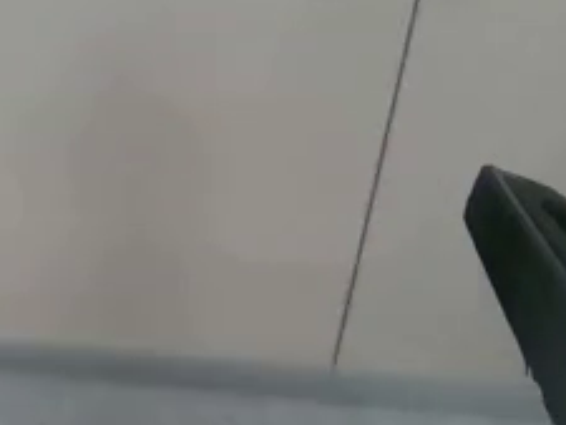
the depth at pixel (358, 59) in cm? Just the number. 62.5
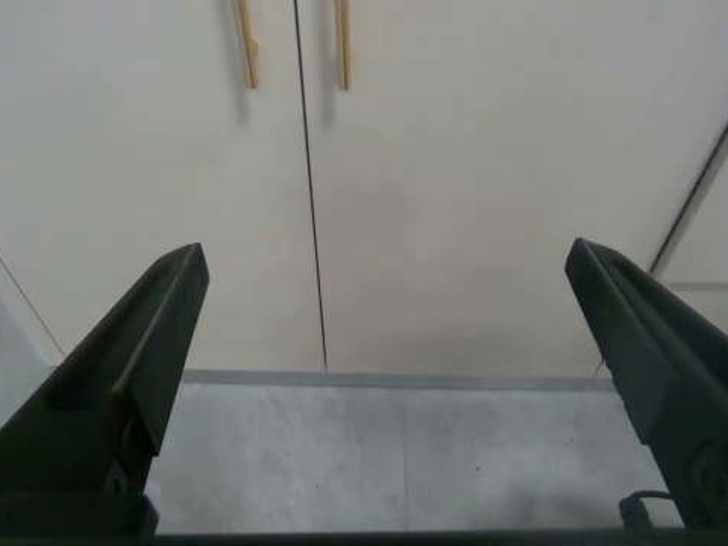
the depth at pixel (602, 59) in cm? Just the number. 42.8
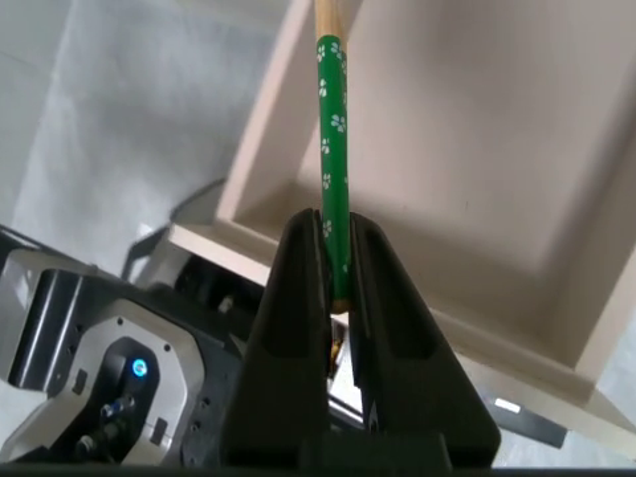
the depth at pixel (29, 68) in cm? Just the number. 103.4
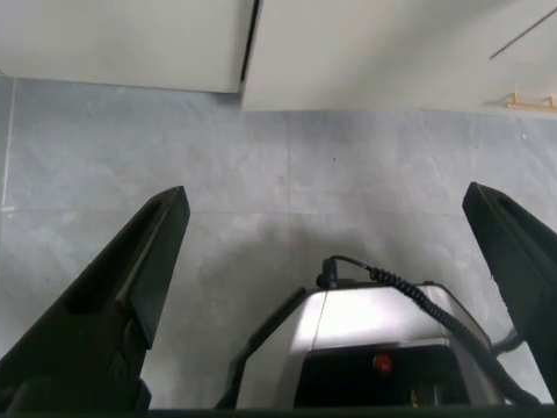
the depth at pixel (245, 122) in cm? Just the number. 83.0
